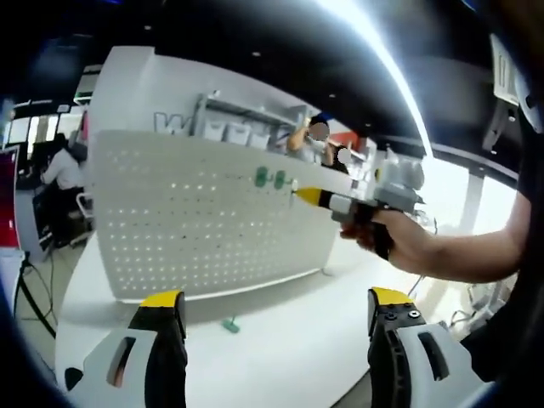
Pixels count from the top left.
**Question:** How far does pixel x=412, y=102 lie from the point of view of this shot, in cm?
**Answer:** Pixel x=412, y=102 sits about 181.0 cm away.

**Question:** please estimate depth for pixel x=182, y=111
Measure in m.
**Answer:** Its depth is about 2.149 m.

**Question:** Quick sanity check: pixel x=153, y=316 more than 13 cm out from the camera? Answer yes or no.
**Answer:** No.

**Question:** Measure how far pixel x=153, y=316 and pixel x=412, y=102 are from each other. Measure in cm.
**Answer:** Approximately 326.3 cm.

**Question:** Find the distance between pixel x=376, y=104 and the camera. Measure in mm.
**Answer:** About 2758 mm.

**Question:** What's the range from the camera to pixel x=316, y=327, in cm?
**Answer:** The depth is 37.3 cm.

